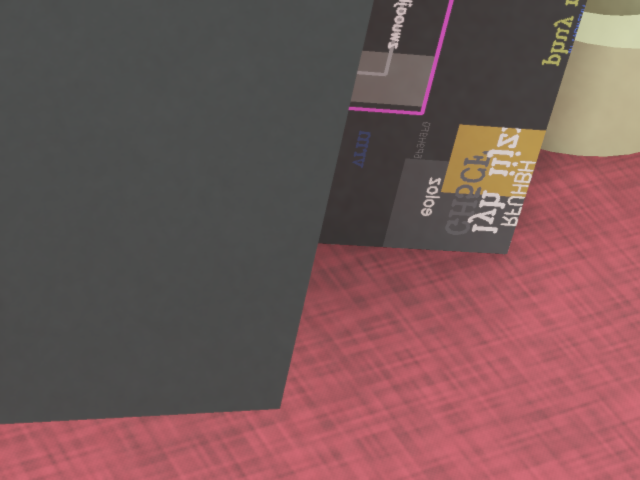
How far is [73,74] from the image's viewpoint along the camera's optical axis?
1.229 ft

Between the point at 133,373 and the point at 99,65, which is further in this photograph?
the point at 133,373

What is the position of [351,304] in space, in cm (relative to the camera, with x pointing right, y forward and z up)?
(1.0, 60.8, -2.1)

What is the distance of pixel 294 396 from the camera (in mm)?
572

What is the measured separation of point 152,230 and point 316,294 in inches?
8.08

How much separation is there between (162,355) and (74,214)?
0.049m

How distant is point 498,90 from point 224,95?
0.219 metres

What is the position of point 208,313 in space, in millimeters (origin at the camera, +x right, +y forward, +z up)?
(-25, 428, -16)

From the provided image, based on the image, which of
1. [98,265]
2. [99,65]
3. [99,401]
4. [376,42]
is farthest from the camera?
[376,42]

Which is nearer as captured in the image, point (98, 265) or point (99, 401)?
point (98, 265)

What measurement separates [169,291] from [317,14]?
0.077 m

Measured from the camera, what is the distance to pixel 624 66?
66.5cm

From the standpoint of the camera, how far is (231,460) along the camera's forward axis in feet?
1.798

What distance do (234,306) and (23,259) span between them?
0.168 feet

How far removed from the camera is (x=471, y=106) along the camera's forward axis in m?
0.595

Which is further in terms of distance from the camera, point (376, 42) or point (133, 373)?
point (376, 42)

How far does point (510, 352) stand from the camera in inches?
23.76

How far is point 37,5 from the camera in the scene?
1.187 feet

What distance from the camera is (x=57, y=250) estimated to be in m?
0.404

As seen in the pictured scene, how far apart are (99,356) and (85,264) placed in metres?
0.029

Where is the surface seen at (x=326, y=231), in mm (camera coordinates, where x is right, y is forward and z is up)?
(2, 623, 3)

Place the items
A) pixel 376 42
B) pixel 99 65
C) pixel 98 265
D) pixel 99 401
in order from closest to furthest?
pixel 99 65 < pixel 98 265 < pixel 99 401 < pixel 376 42

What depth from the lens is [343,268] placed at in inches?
24.41
